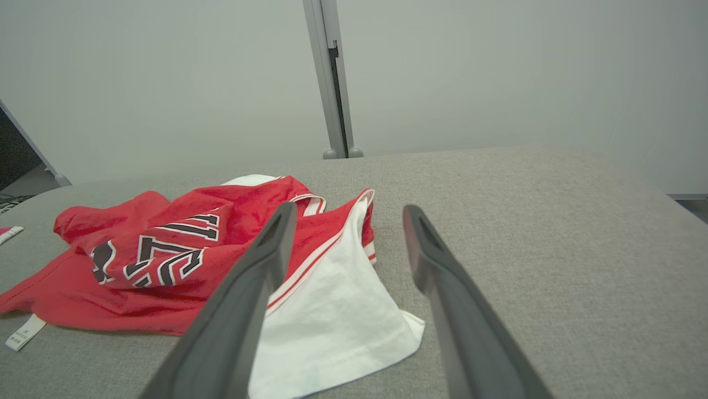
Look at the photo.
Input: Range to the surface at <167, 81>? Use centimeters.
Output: 66 cm
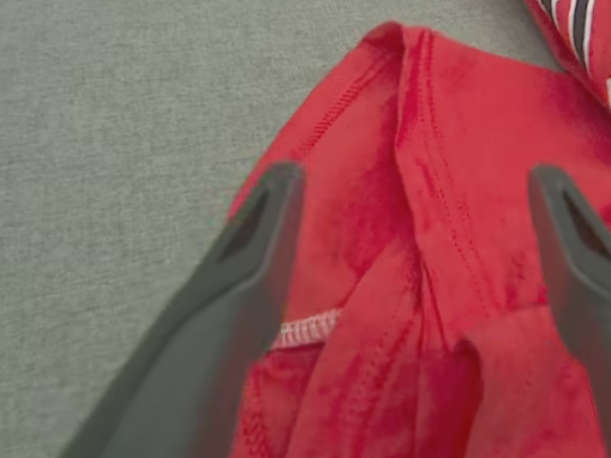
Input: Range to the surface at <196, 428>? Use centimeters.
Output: 7 cm
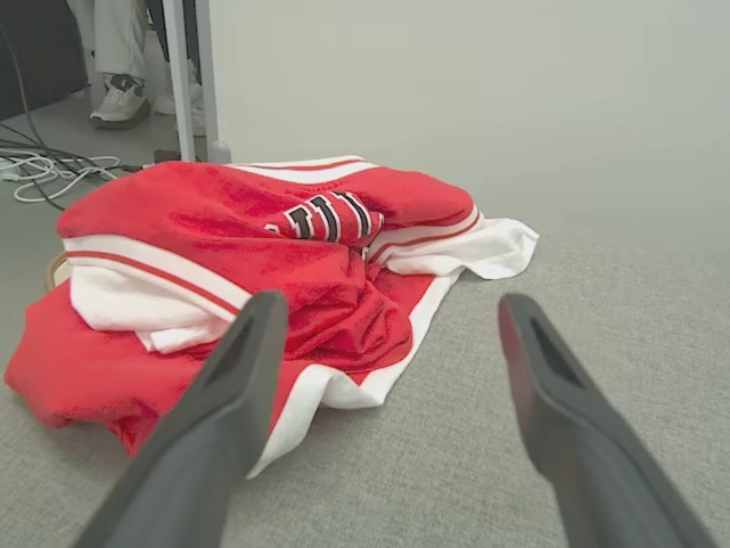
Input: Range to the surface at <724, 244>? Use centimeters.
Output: 70 cm
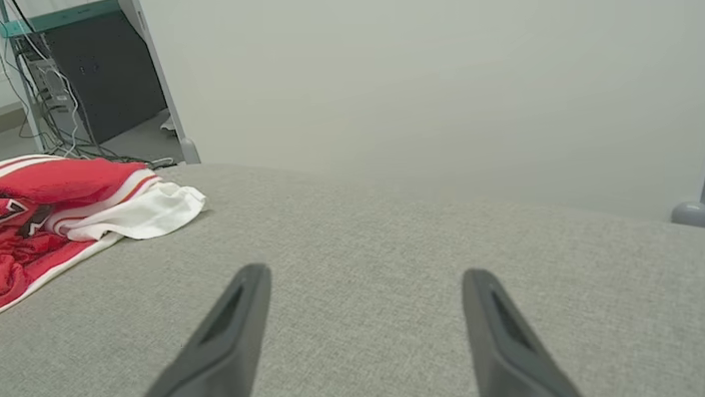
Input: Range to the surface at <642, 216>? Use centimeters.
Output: 59 cm
